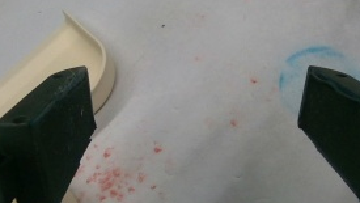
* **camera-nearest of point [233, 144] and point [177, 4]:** point [233, 144]
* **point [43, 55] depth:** 9 inches
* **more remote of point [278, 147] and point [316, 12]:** point [316, 12]
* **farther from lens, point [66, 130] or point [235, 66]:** point [235, 66]
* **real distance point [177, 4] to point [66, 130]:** 6 inches
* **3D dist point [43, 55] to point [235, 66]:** 6 inches
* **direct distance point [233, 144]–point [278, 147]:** 1 inch
